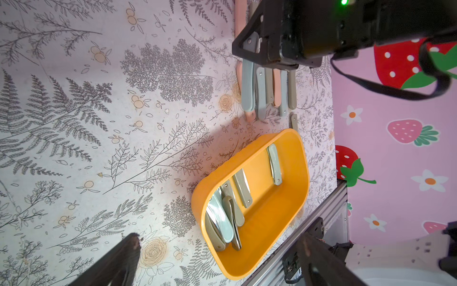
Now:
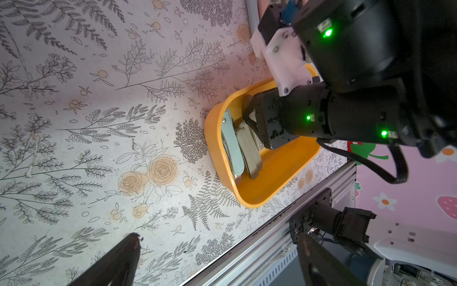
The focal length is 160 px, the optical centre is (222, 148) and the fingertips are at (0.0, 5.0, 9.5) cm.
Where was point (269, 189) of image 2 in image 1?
[257, 252]
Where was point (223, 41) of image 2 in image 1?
[205, 116]
